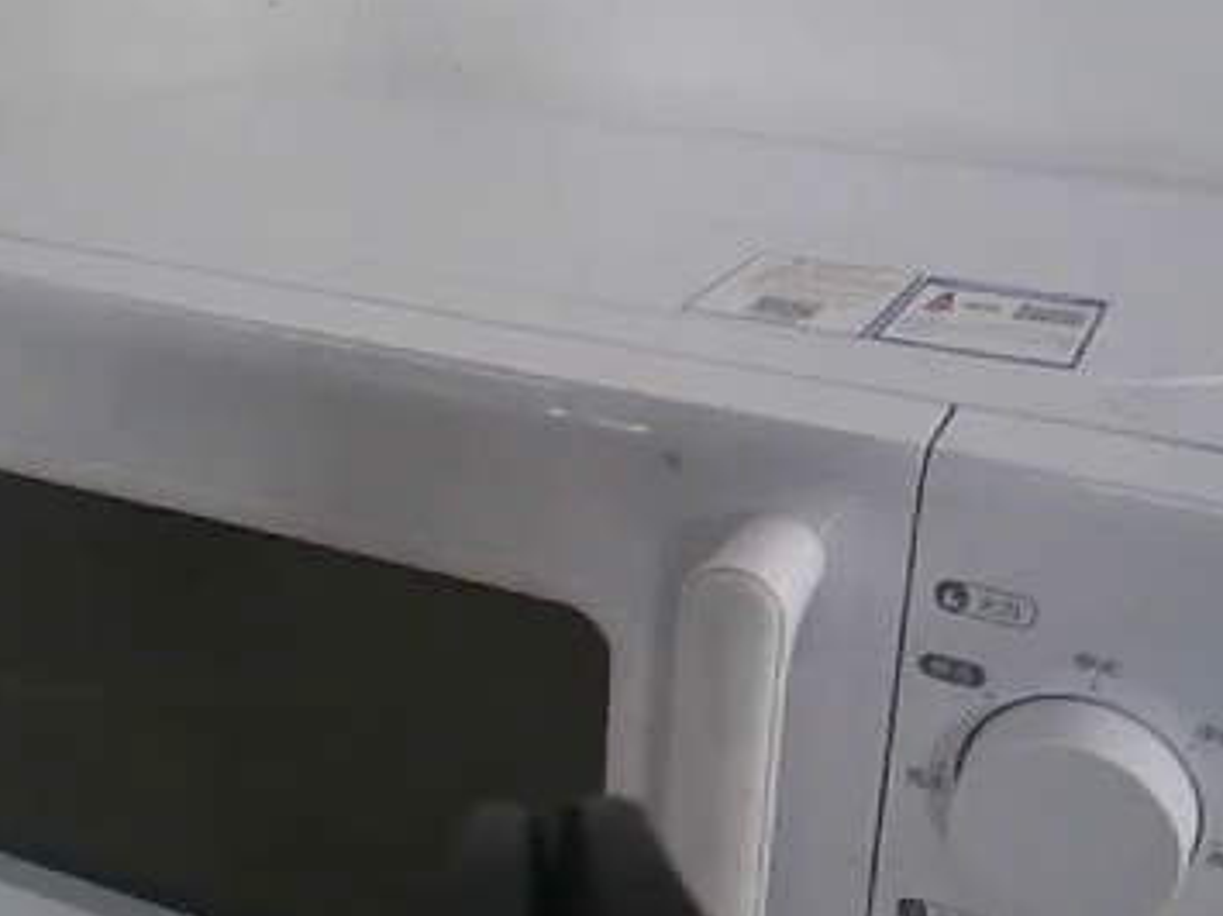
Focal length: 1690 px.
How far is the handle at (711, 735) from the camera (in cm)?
34.1
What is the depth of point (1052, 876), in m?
0.33
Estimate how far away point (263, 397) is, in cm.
37.9
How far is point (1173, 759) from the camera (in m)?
0.32
